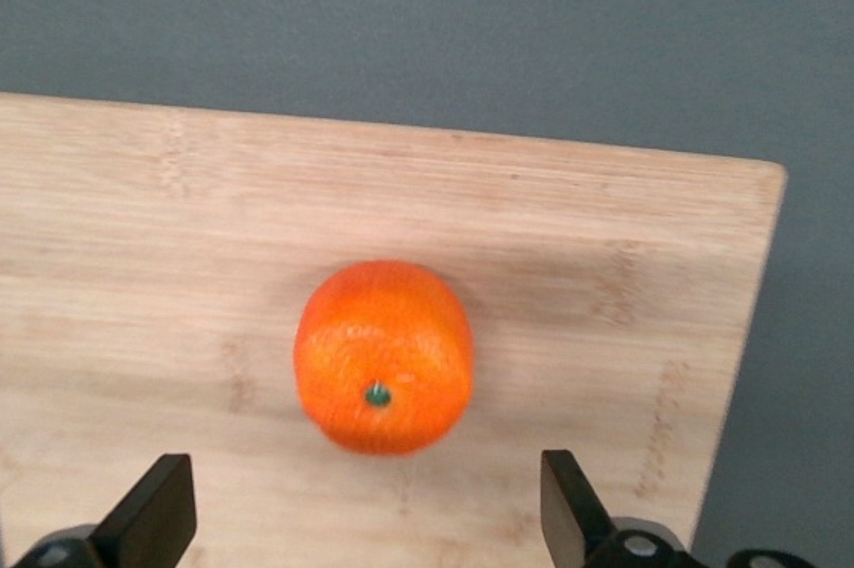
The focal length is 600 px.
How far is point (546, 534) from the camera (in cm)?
14.7
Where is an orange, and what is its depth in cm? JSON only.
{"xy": [383, 347], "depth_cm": 19.4}
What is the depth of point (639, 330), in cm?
24.6
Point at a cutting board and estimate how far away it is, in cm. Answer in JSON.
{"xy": [154, 243], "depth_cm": 24.4}
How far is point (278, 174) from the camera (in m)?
0.235
